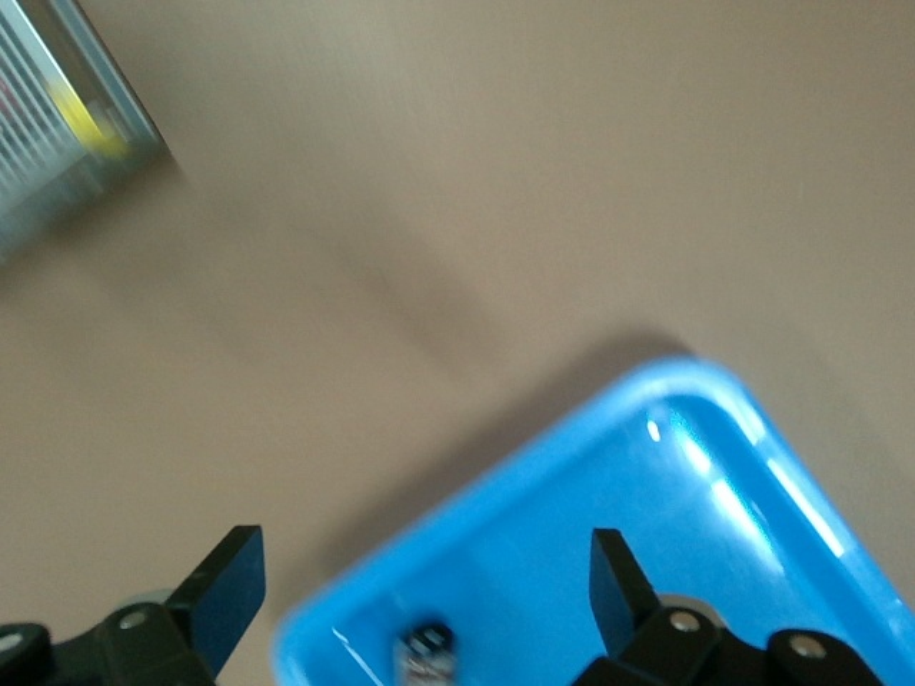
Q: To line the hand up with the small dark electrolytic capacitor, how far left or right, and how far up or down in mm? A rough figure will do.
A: 9 mm to the left / 97 mm down.
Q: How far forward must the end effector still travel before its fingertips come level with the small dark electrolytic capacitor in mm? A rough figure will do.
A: 98 mm.
